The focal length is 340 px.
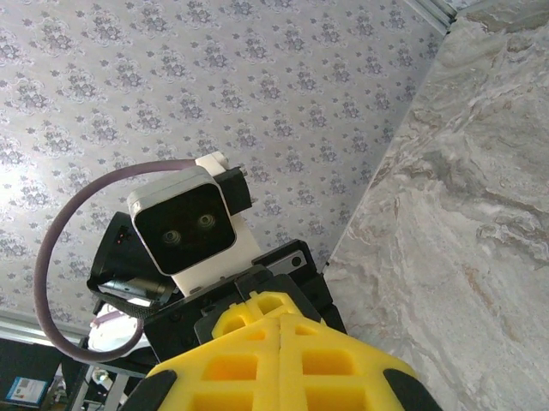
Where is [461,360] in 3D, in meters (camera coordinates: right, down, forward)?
(0.244, 0.205, 0.437)

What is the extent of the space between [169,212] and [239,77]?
2.006 ft

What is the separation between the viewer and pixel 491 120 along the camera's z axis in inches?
21.48

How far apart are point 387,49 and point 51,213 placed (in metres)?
0.80

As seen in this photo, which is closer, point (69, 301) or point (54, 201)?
point (54, 201)

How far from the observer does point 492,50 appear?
0.60 metres

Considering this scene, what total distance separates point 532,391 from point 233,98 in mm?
656

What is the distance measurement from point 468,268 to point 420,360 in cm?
15.2

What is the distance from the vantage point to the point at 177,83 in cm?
65.9

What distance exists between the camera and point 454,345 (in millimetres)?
452

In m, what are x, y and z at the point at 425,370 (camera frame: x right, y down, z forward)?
(0.214, 0.236, 0.474)

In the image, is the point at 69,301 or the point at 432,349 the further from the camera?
the point at 69,301

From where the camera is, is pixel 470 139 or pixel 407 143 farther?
pixel 407 143

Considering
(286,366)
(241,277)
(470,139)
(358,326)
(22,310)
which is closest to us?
(286,366)

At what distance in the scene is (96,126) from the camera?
0.64 meters

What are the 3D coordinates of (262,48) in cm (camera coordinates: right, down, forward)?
(-2.8, -32.5, 69.0)

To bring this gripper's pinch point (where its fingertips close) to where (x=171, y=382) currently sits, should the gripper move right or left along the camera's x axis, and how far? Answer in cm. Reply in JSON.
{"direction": "left", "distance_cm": 2.0}

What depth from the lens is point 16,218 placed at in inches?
24.94

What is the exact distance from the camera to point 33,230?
0.65 m

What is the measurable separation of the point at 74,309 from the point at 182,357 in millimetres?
775

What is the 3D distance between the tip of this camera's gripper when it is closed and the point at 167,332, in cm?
7.8

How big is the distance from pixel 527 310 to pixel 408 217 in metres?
0.25

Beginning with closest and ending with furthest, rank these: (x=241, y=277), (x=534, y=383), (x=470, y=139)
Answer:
1. (x=241, y=277)
2. (x=534, y=383)
3. (x=470, y=139)

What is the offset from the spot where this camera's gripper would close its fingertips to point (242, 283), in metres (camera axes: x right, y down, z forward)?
(-0.016, 0.000, 0.059)

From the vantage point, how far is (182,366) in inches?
2.59

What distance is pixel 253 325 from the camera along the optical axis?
0.08m

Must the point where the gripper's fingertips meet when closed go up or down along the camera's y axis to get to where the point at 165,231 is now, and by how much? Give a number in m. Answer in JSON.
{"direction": "up", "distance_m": 0.024}
